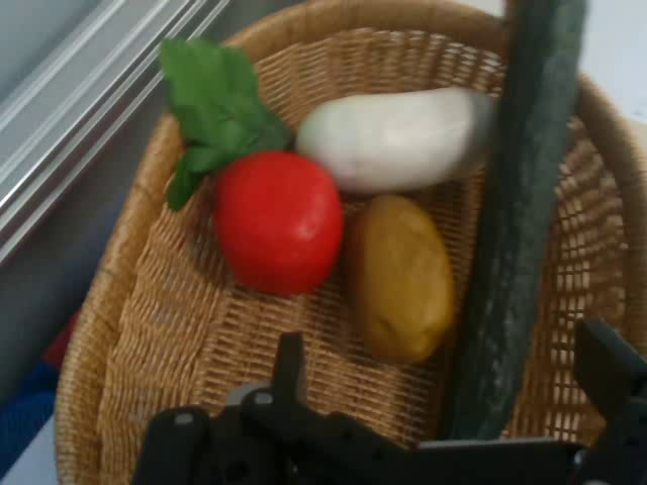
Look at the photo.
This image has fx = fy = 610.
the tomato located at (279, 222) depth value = 30 cm.
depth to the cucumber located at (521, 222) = 30 cm.
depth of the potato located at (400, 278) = 30 cm.
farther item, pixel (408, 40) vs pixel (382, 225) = Pixel (408, 40).
